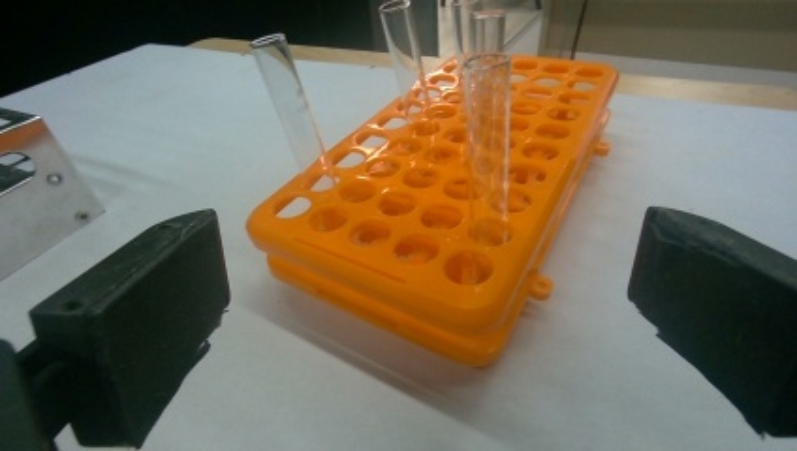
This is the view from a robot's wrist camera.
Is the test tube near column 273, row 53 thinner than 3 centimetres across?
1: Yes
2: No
1: Yes
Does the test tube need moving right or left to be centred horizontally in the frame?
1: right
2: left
1: right
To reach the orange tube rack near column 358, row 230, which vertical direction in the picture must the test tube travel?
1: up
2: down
2: down
